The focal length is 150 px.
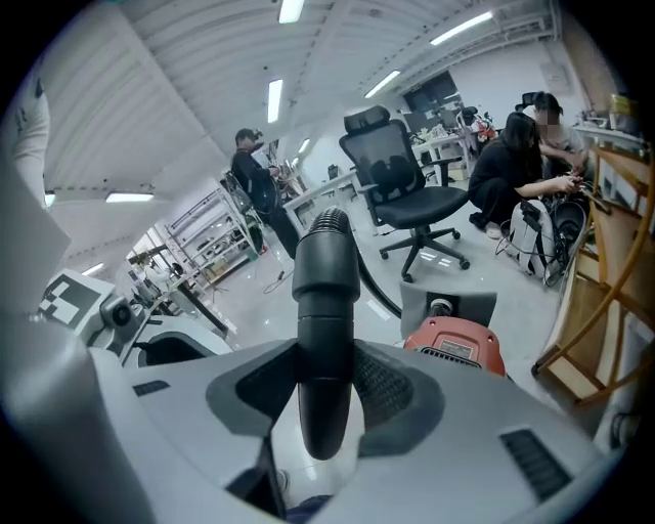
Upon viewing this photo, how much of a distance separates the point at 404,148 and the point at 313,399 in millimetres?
1348

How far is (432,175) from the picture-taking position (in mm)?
2666

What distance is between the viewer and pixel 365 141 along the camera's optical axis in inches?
35.68

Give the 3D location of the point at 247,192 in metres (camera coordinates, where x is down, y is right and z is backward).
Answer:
(-0.678, -0.729, -1.266)

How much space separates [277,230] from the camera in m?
1.510

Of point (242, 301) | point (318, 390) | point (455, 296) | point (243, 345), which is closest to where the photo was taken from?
point (318, 390)

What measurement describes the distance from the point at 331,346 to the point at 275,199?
150.0 cm

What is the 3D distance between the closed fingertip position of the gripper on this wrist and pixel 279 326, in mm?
1255

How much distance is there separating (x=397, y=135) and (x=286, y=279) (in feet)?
5.998

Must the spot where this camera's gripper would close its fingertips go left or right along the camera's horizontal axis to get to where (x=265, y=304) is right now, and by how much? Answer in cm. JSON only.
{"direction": "left", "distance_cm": 66.4}

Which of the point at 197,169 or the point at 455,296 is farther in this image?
the point at 197,169

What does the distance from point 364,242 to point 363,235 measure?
0.616ft

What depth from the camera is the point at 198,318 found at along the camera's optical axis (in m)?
2.226

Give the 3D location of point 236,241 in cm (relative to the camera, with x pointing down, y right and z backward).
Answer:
(-67.8, -240.1, -381.7)

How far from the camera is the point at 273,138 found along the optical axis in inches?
133.29

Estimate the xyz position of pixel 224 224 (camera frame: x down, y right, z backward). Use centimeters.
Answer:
(-113.2, -276.0, -371.0)

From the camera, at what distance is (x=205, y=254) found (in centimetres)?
360.7

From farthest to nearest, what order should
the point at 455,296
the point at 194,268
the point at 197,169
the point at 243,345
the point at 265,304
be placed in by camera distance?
the point at 194,268 > the point at 197,169 > the point at 265,304 > the point at 243,345 > the point at 455,296

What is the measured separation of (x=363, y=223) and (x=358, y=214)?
0.591 meters

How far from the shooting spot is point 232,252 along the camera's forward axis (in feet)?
13.101

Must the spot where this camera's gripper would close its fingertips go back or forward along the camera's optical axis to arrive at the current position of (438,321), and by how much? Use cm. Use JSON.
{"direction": "forward", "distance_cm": 15.6}

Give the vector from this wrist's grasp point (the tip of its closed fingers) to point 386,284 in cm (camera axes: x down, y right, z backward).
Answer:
(7.2, 42.7, -92.7)

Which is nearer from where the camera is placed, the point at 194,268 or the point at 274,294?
the point at 274,294

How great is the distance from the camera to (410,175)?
945mm

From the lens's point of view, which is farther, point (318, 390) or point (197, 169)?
point (197, 169)

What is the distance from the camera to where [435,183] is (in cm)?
229.1

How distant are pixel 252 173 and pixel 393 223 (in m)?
1.239
